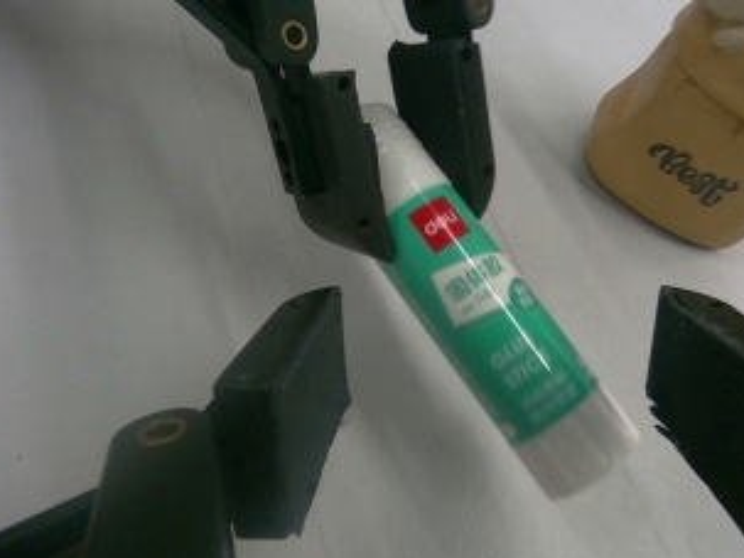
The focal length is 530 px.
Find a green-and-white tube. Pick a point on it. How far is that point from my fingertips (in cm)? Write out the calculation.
Where the fingertips would meet: at (492, 335), depth ≈ 11.2 cm
Green-and-white tube: at (565, 426), depth ≈ 10.6 cm
Ahead = object depth - fingertip depth = 10.6 - 11.2 = -0.6 cm
Right of the fingertips ≈ 1.4 cm
Down from the fingertips ≈ 1.8 cm
Total distance = sqrt(ahead^2 + right^2 + down^2) = sqrt((-0.6)^2 + 1.4^2 + 1.8^2) = 2.4 cm
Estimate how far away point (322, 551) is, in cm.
13.5
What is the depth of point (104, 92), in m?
0.190
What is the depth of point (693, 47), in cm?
17.4
